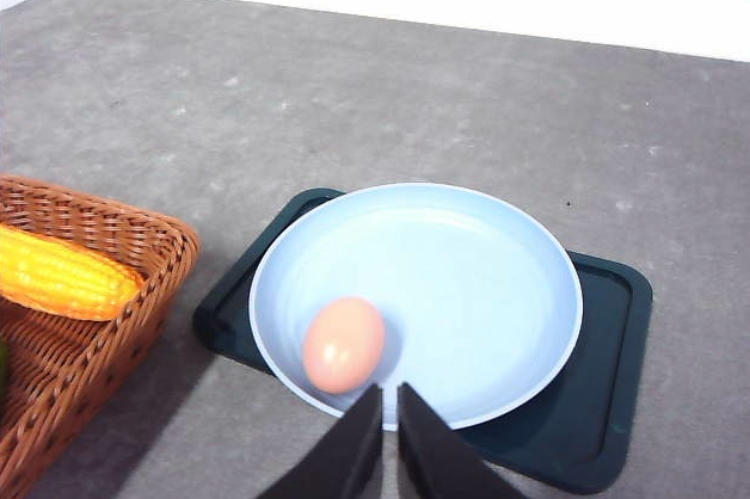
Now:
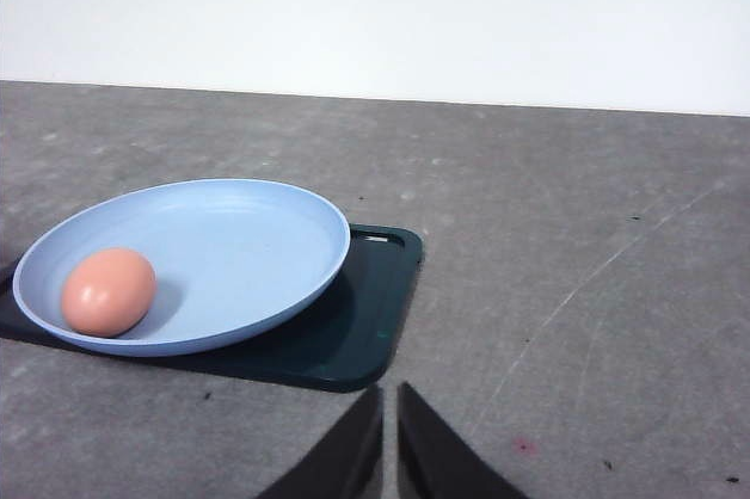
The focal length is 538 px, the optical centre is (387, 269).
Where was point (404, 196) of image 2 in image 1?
[619, 205]
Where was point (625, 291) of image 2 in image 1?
out of view
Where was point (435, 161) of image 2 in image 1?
[653, 151]
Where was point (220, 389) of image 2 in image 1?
hidden
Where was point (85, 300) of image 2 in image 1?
[328, 359]
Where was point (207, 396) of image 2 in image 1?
hidden
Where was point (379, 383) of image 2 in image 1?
[615, 488]
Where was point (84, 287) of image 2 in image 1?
[327, 343]
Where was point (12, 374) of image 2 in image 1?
[252, 410]
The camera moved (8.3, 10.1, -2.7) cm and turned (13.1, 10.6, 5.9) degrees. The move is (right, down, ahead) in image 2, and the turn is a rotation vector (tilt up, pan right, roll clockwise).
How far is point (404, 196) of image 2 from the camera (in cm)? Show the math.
Match in image 1: (619, 205)
Lens distortion: small
Corrected for the turn = (619, 205) rotated by (-13.1, -10.6, -5.9) degrees = (506, 312)
Shift in y = 312 - 196 = 116 px
Pixels from centre = 312 - 269 = 43 px
Depth = (focal length · move down - pixels from centre · move ahead) / shift = (538 · 10.1 - 43 · (-2.7)) / 116 = (5433.8 - (-116.1)) / 116 = 5549.9 / 116 = 47.8 cm
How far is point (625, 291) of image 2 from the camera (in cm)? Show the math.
Match in image 1: out of view, so can't triangulate
Depth ≈ 35.7 cm
